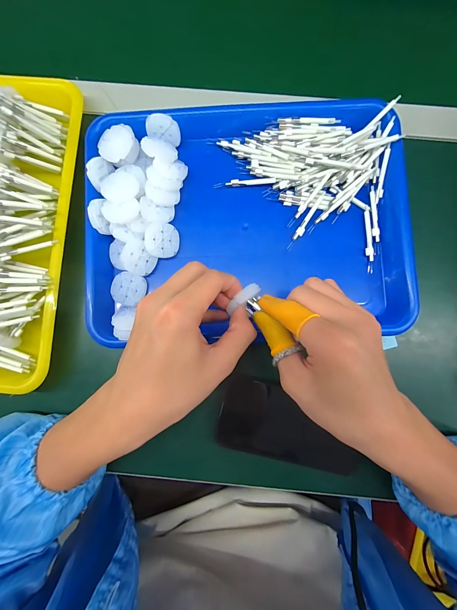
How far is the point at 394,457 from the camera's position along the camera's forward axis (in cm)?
18.0

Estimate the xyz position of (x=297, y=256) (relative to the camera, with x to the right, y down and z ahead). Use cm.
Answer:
(7.5, -5.2, 29.0)

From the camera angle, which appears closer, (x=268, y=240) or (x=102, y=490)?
(x=268, y=240)

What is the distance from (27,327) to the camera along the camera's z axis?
0.28 m

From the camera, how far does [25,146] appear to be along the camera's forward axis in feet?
0.87

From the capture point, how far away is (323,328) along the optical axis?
0.553ft

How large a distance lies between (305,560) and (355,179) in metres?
0.42

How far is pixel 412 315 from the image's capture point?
0.27 metres

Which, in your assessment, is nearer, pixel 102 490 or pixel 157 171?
pixel 157 171

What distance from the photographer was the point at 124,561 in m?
0.23

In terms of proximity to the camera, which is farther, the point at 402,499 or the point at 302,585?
the point at 302,585

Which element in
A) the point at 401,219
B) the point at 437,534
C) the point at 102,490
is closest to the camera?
the point at 437,534

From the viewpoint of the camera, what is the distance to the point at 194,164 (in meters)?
0.30

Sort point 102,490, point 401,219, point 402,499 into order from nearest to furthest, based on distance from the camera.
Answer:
point 402,499 < point 401,219 < point 102,490

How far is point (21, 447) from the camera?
0.23 meters

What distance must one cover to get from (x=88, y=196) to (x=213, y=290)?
0.18 meters

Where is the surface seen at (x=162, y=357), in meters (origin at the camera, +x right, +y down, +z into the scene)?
(-0.044, 0.035, 0.177)

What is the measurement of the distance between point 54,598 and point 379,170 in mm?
493

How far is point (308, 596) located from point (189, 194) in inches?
17.25

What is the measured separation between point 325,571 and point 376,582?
2.97 inches

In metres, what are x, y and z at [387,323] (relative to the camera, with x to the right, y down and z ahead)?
(0.165, 0.020, 0.277)

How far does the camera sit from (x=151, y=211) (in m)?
0.28

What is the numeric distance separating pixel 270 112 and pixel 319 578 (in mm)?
496
